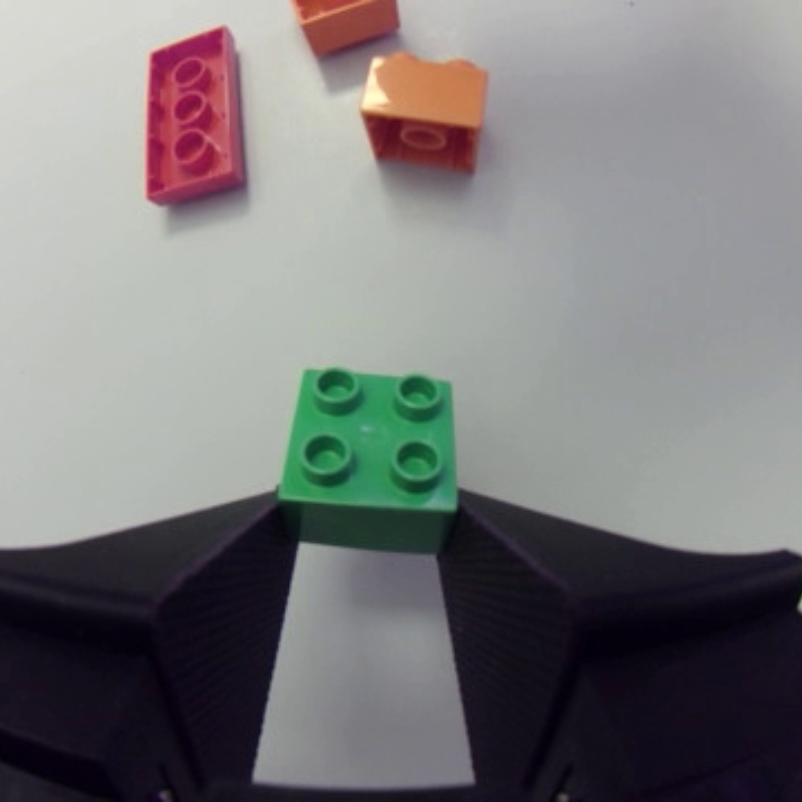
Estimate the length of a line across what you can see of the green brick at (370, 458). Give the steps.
True size ~ 3.6 cm
Endpoints: (363, 546), (377, 377)
Size in pixels = sqrt((377 - 363)**2 + (546 - 377)**2) = 170 px
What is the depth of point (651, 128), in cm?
13.5
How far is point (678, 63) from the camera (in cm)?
13.3
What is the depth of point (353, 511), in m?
0.093
